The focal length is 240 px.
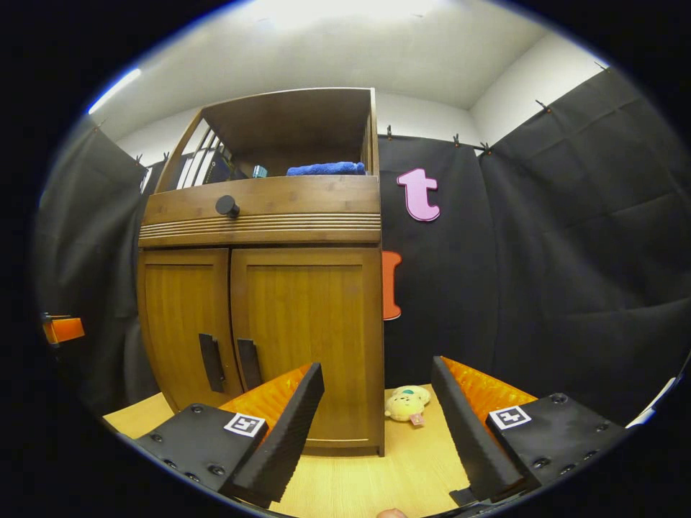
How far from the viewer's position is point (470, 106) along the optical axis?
195.1cm

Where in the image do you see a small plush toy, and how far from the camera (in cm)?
(407, 404), 63.7 cm

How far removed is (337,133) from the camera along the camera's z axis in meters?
0.769

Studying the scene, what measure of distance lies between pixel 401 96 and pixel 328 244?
2.833 meters

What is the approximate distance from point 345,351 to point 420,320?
71.5 centimetres

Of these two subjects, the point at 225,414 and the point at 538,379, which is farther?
the point at 538,379

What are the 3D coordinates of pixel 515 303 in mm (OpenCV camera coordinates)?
(779, 231, 834)

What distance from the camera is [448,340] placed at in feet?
3.141

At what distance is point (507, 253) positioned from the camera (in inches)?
35.93

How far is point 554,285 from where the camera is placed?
2.061 feet

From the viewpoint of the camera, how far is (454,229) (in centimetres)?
102.5

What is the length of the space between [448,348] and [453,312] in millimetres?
206

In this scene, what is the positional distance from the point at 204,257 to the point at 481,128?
279.4 centimetres

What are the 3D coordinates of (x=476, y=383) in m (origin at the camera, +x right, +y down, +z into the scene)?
(0.069, 0.076, 0.092)

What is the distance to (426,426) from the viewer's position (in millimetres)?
547

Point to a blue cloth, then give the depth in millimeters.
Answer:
(327, 168), 475 millimeters

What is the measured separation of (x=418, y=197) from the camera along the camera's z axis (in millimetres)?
1057

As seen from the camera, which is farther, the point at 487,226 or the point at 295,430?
the point at 487,226

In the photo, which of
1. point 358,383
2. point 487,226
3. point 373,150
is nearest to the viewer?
point 358,383
